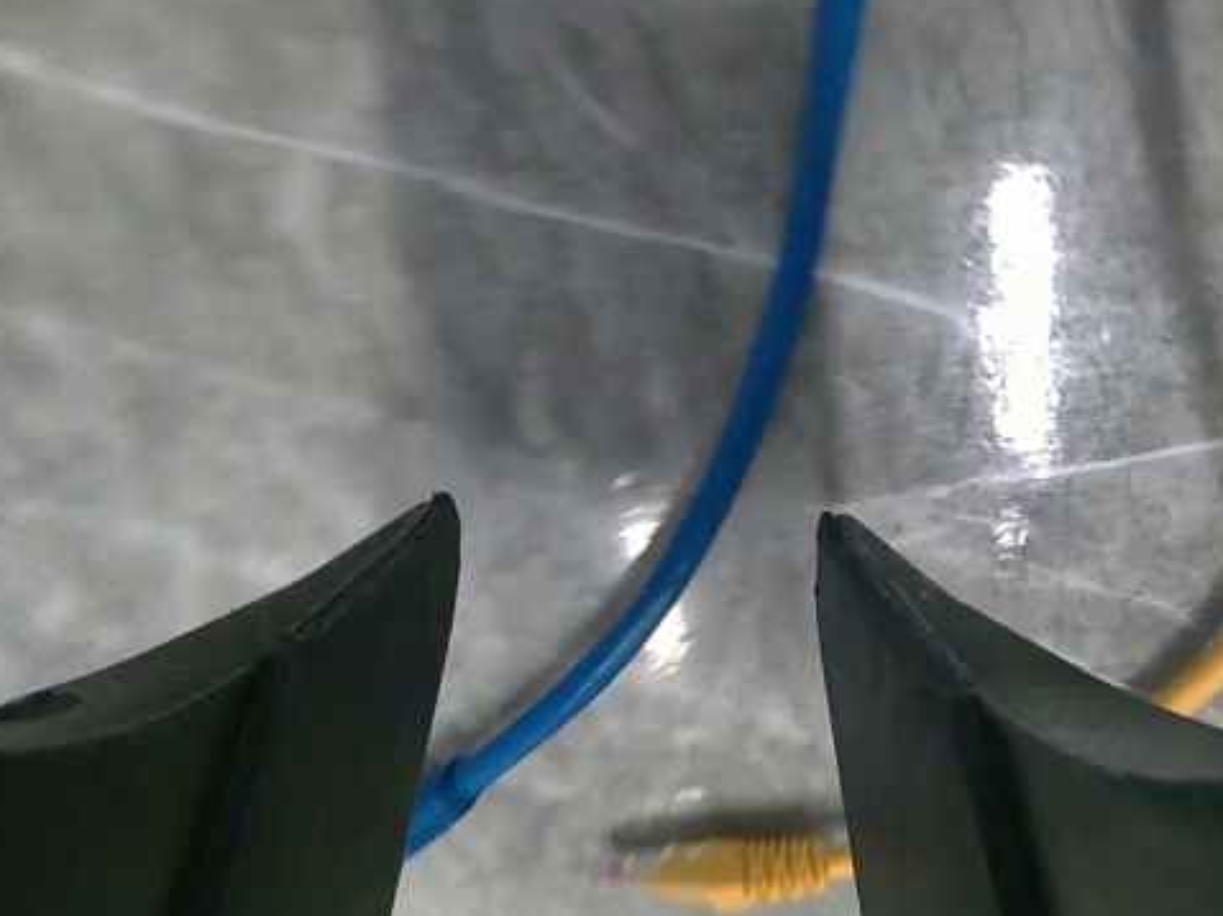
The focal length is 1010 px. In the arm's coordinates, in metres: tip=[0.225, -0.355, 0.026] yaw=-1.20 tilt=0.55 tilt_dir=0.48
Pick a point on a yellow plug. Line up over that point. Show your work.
Yellow plug: at (727, 876)
Going straight down, the gripper lands at: (648, 479)
Error right in the image ≈ 0.015 m
Error up in the image ≈ -0.079 m
Image right, in the arm's axes = (cos(yaw), sin(yaw)) = (cos(-1.20), sin(-1.20)) = (0.362, -0.932)
Image up, in the arm's axes = (-sin(yaw), cos(yaw)) = (0.932, 0.362)
Move = error right · image right + error up · image up = 0.015 · (0.362, -0.932) + (-0.079) · (0.932, 0.362) = (-0.068, -0.043) m
Target = tip + move = (0.225, -0.355) + (-0.068, -0.043) = (0.157, -0.398) m
Length of the move = √((-0.068)² + (-0.043)²) = 0.080 m
Already lined up (within 0.02 m)? 0.080 ≥ 0.02, so no
